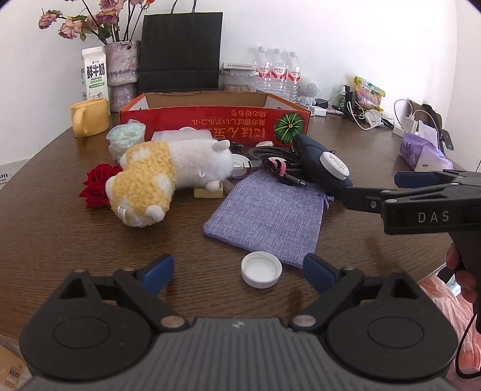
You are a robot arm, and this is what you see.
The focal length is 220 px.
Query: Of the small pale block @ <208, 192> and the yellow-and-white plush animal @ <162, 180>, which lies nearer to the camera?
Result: The yellow-and-white plush animal
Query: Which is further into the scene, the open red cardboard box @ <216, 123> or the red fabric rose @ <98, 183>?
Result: The open red cardboard box
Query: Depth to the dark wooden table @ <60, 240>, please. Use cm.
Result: 16.6 centimeters
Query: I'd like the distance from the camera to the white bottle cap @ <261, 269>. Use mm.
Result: 160 millimeters
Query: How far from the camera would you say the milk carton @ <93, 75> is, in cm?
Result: 48.1 centimeters
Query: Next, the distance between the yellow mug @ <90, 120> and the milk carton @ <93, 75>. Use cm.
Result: 22.9 centimeters
